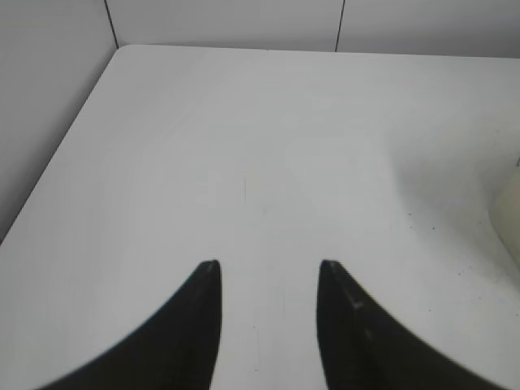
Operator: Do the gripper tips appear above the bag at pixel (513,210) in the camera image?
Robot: no
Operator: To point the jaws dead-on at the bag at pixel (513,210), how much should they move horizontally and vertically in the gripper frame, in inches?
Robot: 9.8 in to the right / 3.8 in down
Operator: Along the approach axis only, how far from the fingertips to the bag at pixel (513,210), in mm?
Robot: 268 mm
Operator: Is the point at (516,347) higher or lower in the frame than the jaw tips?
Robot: lower
